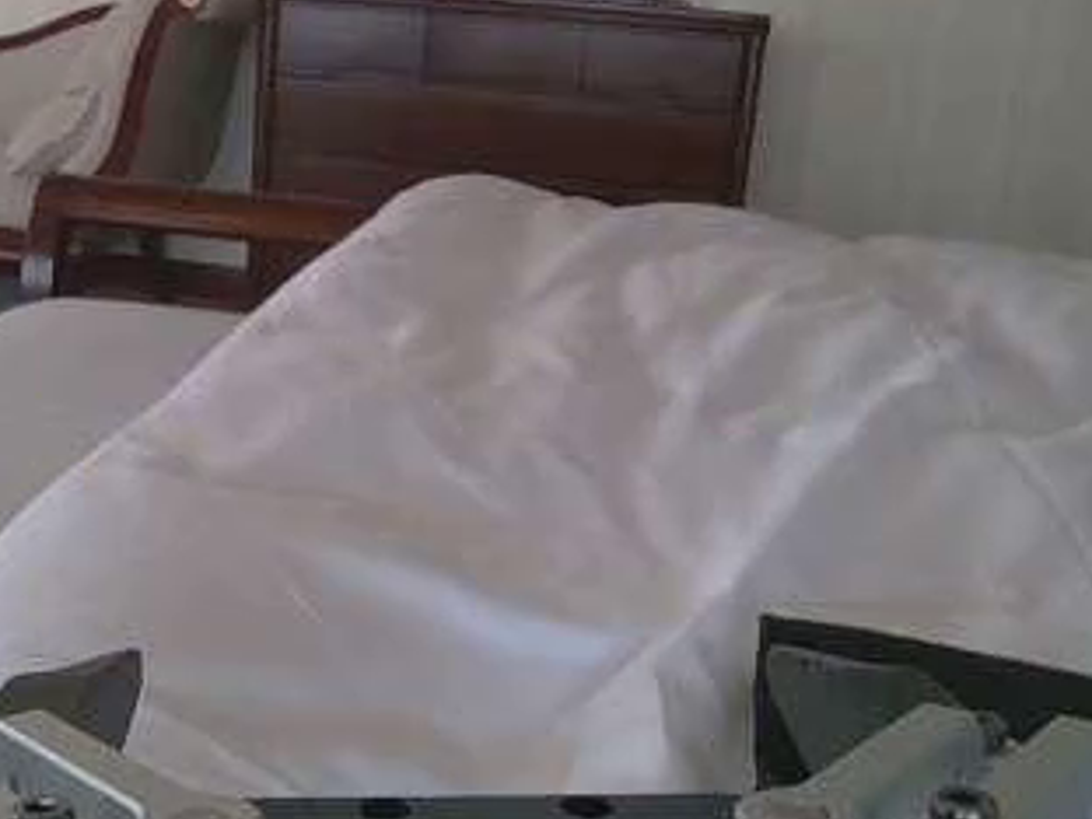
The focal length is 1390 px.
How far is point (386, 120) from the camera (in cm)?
320.8
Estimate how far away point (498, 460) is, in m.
0.70
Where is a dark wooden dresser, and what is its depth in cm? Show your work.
Pixel: (397, 82)
Edges: (262, 86), (755, 106)
Apparent size = √((755 − 262)² + (106 − 86)²) = 493 px
Actual size ≈ 112.6 cm
Distance = focal length × actual size ÷ apparent size = 1390 × 112.6 ÷ 493 = 317.5 cm
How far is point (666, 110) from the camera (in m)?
3.11
